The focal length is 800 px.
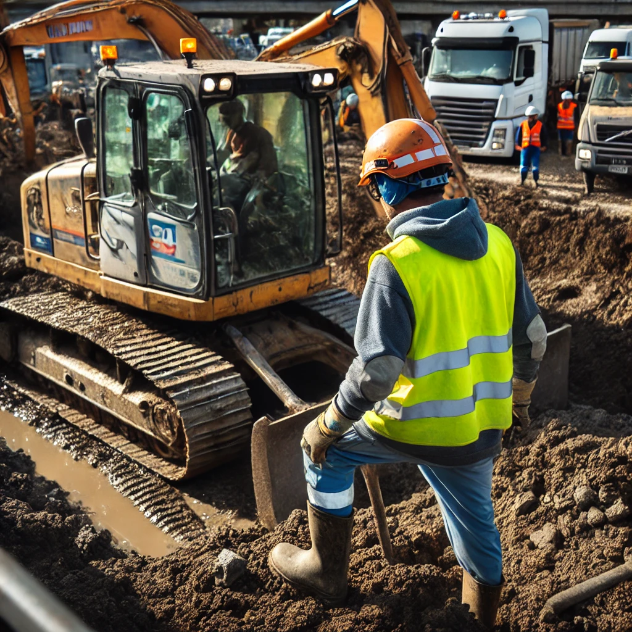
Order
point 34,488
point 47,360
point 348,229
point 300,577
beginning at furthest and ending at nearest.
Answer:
point 348,229 > point 47,360 > point 34,488 > point 300,577

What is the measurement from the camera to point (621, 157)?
38.1ft

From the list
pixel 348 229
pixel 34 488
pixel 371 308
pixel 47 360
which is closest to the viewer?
pixel 371 308

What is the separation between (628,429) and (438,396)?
3075 millimetres

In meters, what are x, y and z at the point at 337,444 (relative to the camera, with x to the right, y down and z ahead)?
(0.10, 0.56, 3.48)

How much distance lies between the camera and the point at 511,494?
4.94 metres

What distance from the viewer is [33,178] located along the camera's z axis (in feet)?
25.3

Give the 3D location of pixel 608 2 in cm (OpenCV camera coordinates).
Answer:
(938, -1005, 2566)

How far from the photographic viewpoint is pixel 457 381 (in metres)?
3.19

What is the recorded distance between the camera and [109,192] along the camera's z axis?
6.39m

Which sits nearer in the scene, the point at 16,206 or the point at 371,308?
the point at 371,308

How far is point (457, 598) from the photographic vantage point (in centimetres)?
391

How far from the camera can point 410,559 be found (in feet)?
14.8

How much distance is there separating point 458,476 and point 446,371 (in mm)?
484

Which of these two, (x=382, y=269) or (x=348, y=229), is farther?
(x=348, y=229)

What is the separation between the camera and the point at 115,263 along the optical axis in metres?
6.50

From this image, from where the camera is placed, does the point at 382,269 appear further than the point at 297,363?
No

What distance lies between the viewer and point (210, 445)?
18.9 feet

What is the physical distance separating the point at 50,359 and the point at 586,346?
199 inches

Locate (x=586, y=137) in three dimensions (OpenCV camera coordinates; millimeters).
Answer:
(4037, -2662, 11977)

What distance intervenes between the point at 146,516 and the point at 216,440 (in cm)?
73

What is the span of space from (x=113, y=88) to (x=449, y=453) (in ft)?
13.5

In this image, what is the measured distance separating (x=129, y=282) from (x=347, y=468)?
134 inches
